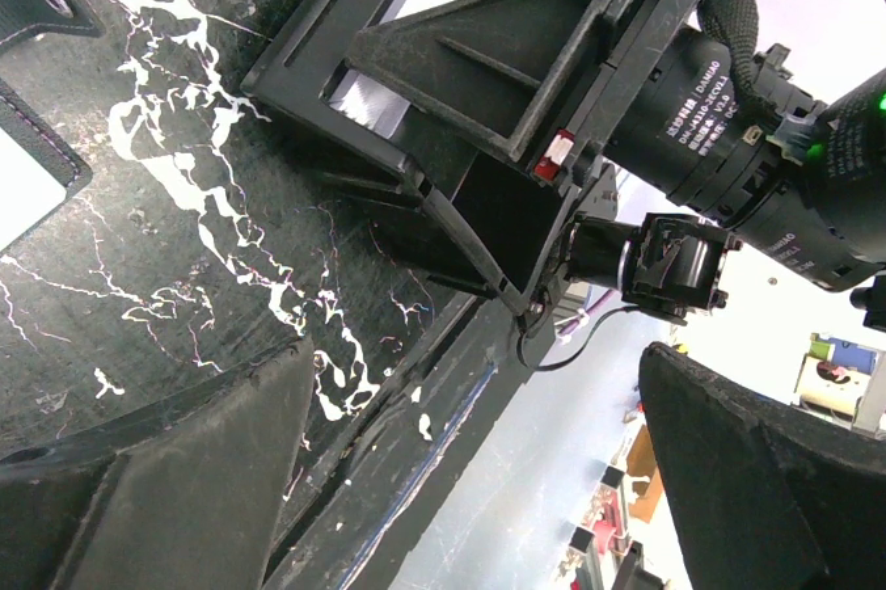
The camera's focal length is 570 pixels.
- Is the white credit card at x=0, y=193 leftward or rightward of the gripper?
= left
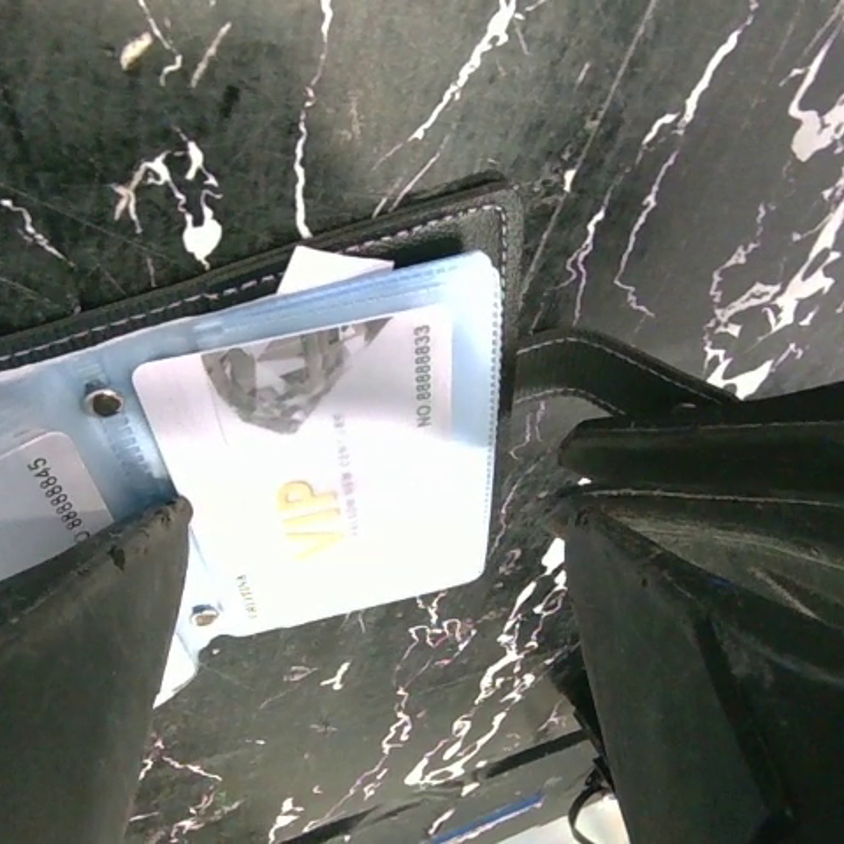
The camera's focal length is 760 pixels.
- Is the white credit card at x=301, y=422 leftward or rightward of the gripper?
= left
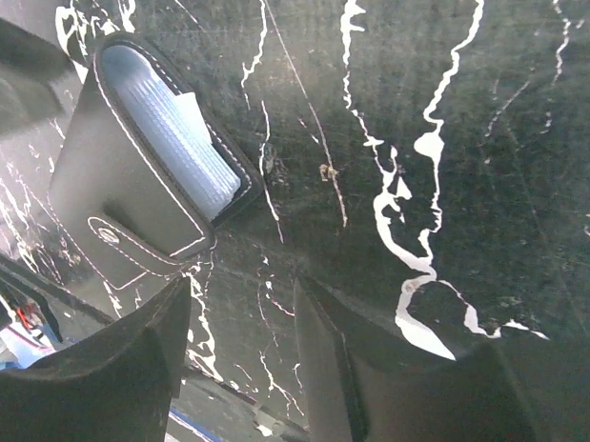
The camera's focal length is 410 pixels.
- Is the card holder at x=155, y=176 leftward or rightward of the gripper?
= left
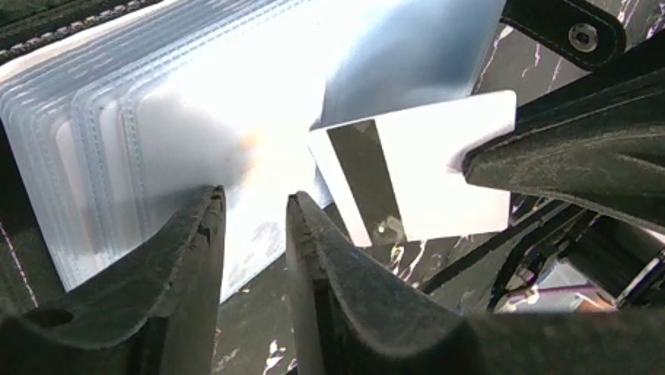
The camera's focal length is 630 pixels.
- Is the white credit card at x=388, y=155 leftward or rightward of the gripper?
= right
